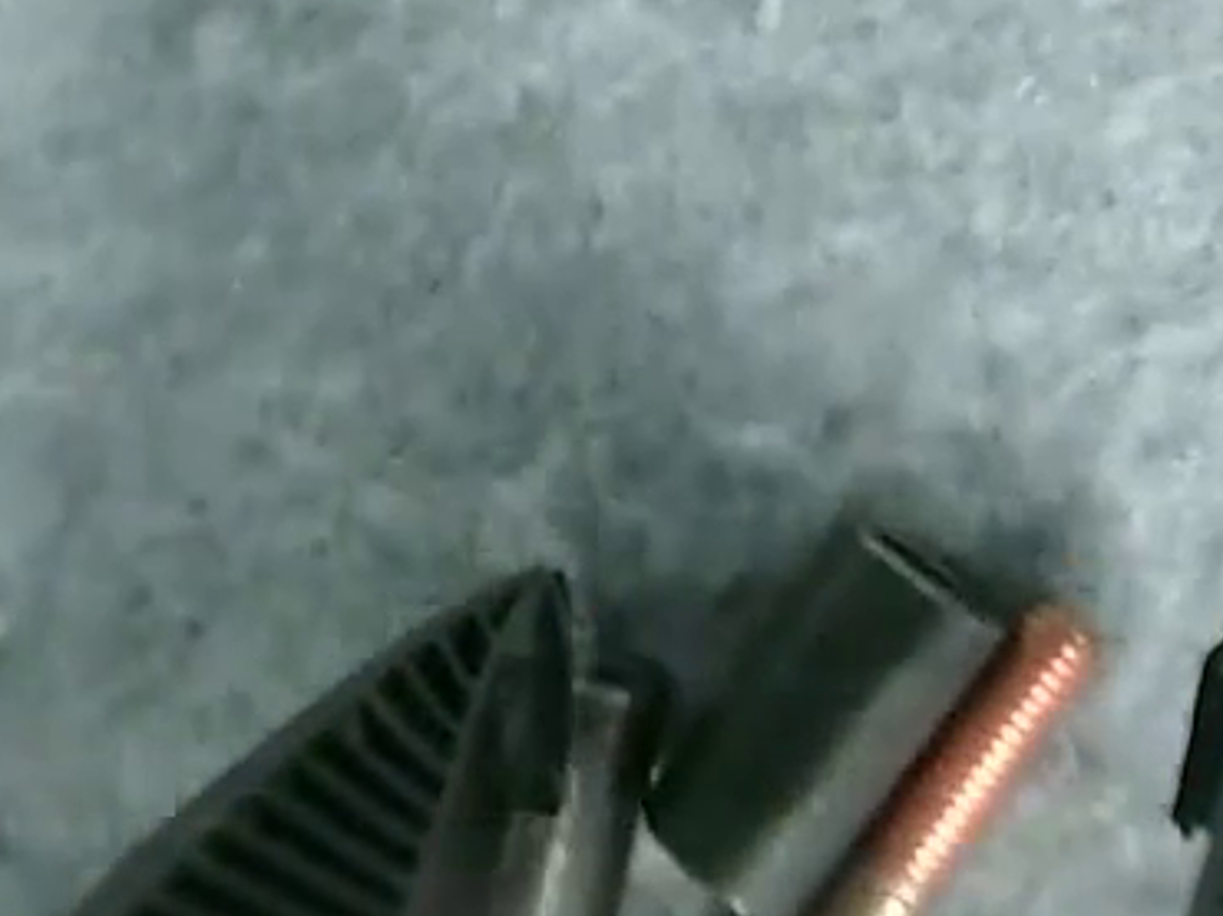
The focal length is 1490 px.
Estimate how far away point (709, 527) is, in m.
0.146
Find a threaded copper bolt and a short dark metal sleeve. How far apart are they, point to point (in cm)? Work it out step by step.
Threaded copper bolt: pixel (904, 871), depth ≈ 13.3 cm
Short dark metal sleeve: pixel (804, 719), depth ≈ 13.0 cm
Gap across the image ≈ 1.7 cm
Depth gap = 13.3 − 13.0 = 0.3 cm
Distance = √(gap across the image² + depth gap²) = √(1.7² + 0.3²) = 1.7 cm
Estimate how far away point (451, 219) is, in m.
0.153
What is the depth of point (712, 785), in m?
0.132
